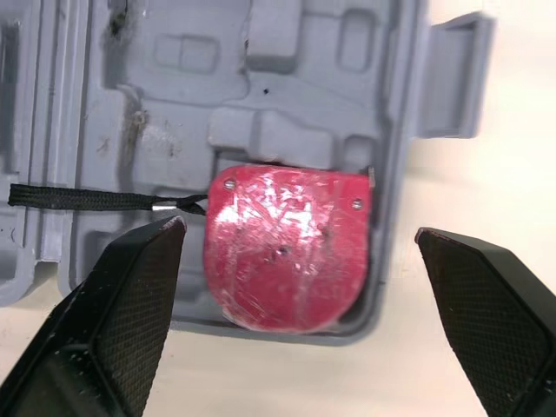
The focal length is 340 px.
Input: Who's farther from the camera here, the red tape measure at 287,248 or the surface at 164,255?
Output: the red tape measure at 287,248
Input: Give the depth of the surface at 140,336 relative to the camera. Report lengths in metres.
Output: approx. 0.068 metres
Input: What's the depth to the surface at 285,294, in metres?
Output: approx. 0.114 metres
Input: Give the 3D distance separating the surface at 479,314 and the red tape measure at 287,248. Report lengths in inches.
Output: approx. 2.4 inches
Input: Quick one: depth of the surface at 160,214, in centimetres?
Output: approx. 13.2 centimetres
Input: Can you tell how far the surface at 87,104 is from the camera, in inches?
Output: approx. 4.7 inches
